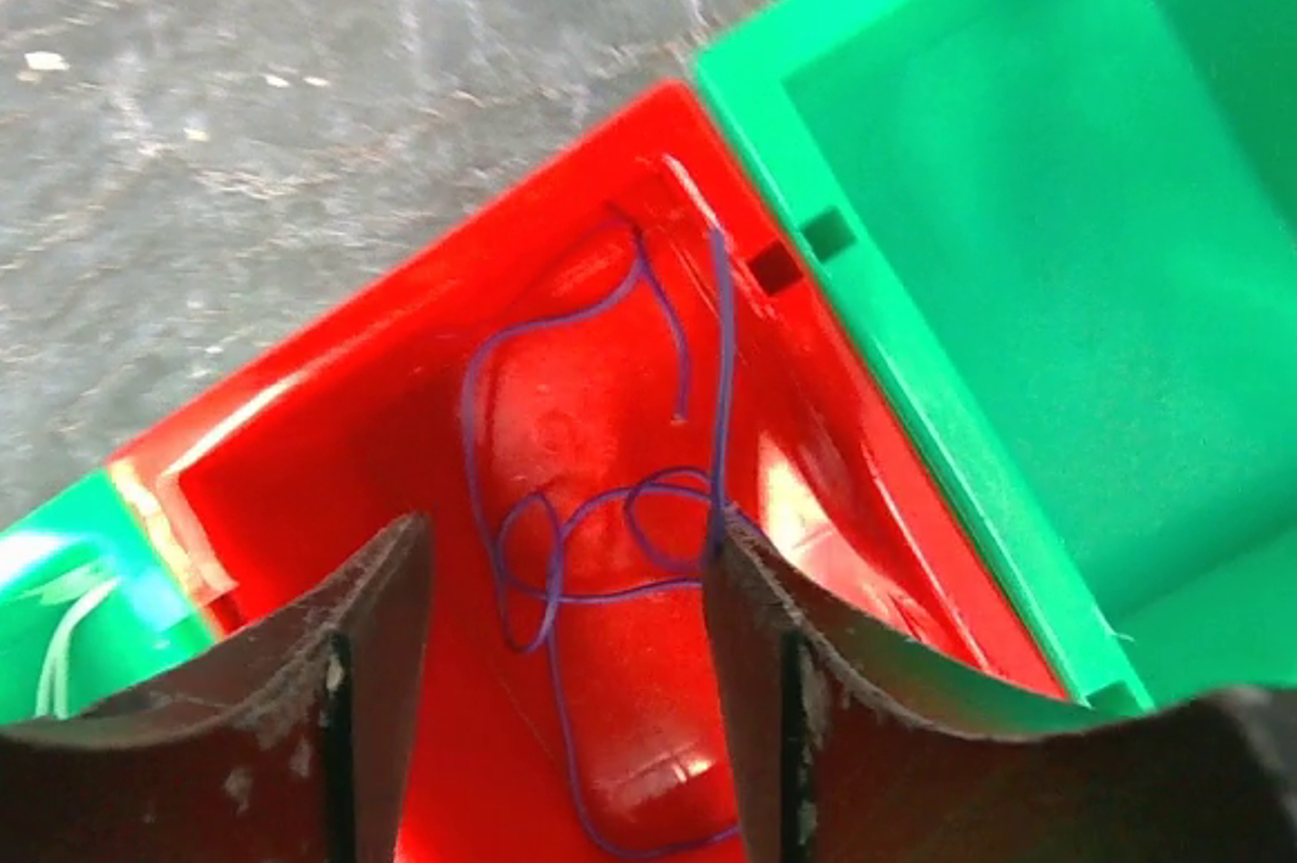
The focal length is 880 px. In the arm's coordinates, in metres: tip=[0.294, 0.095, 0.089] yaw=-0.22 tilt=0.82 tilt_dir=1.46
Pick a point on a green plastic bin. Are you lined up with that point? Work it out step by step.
Green plastic bin: at (1016, 126)
Going straight down, the gripper lands at: (600, 481)
Offset right in the image ≈ 0.099 m
Offset up in the image ≈ 0.085 m
Image right, in the arm's axes = (cos(yaw), sin(yaw)) = (cos(-0.22), sin(-0.22)) = (0.976, -0.218)
Image up, in the arm's axes = (-sin(yaw), cos(yaw)) = (0.218, 0.976)
Move = offset right · image right + offset up · image up = 0.099 · (0.976, -0.218) + 0.085 · (0.218, 0.976) = (0.115, 0.061) m
Goal = tip + move = (0.294, 0.095) + (0.115, 0.061) = (0.409, 0.156) m
Distance to move = √(0.115² + 0.061²) = 0.130 m
Lined up (within 0.02 m)? 0.130 ≥ 0.02, so no
